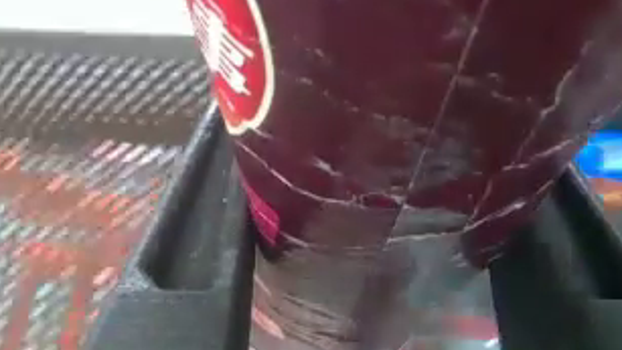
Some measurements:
**Question:** what is distance of the spot at pixel (458,225) to the camera
Answer in inches.
**Answer:** 3.0 in

**Question:** How far from the camera would you say the spot at pixel (264,243) is in inches?
**Answer:** 3.7 in

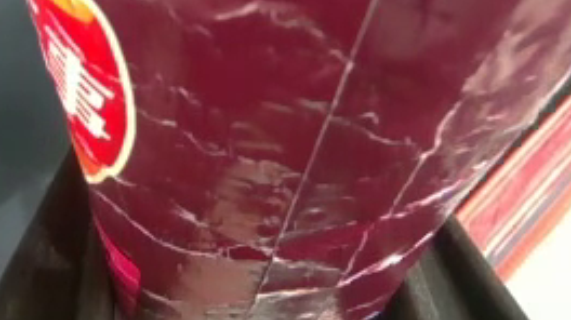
**Question:** what is distance of the spot at pixel (267,7) to the camera
Answer in inches.
**Answer:** 1.9 in

**Question:** How far from the camera would you say the spot at pixel (325,61) is in inches?
**Answer:** 2.1 in

